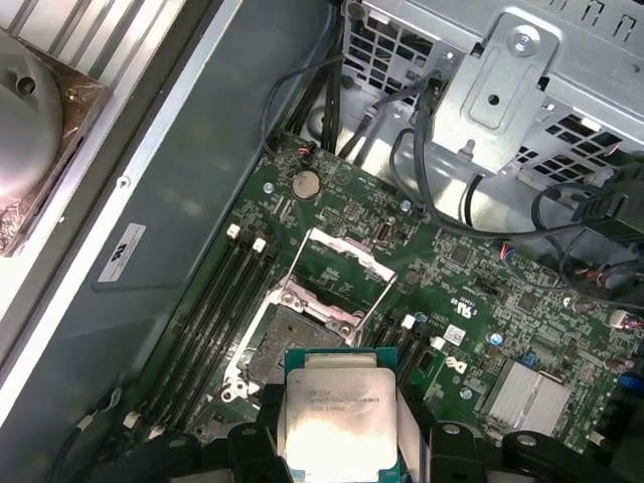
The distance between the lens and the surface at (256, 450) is 3.9 inches.
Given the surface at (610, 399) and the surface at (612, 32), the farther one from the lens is the surface at (610, 399).
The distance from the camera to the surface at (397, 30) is 9.0 inches.
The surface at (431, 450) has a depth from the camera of 3.9 inches.
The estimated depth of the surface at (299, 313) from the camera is 11.2 inches.
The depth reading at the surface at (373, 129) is 12.3 inches.
